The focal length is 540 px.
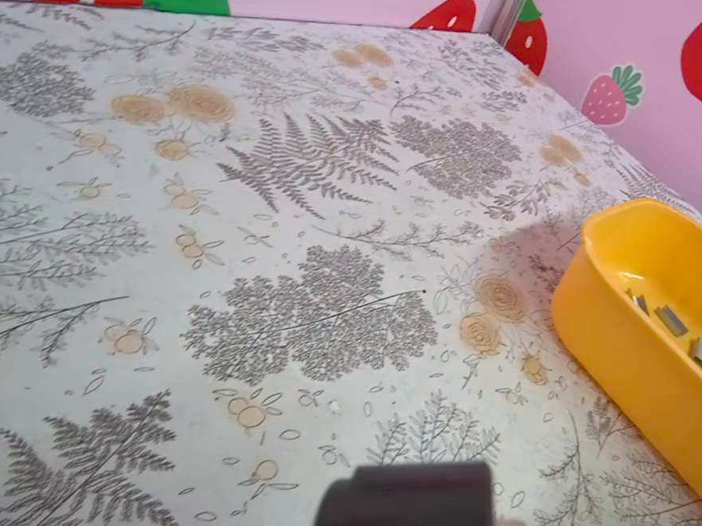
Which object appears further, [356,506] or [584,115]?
[584,115]

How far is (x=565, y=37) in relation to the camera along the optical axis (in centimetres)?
70.6

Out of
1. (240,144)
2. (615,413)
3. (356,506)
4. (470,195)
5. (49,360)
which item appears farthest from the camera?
(470,195)

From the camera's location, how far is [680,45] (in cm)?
58.6

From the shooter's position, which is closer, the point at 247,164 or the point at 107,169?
the point at 107,169

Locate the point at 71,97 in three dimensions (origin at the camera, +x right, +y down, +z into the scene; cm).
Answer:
(-15.7, -9.2, 36.6)

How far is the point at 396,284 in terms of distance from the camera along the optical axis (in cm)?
33.2

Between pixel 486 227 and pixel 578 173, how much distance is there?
184 millimetres

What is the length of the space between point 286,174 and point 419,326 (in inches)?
5.31

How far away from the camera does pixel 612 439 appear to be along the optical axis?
291 millimetres

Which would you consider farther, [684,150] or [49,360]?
[684,150]

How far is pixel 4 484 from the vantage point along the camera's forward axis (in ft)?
0.701

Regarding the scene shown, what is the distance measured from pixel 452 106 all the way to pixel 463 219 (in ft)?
0.566

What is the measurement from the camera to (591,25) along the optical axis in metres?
0.672

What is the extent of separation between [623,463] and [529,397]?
0.064m

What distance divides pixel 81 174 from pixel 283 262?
0.365 ft

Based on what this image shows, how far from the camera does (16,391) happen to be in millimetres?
237

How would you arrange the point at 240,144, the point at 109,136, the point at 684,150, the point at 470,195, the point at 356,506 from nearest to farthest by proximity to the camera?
the point at 356,506 → the point at 109,136 → the point at 240,144 → the point at 470,195 → the point at 684,150

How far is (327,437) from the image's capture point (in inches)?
9.90

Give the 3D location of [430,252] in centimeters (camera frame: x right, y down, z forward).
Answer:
(5.6, -0.6, 36.1)

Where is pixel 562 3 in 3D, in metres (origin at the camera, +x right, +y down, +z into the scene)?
(0.296, -0.339, 0.699)

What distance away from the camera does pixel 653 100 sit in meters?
0.626

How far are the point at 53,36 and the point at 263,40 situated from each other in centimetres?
15.1
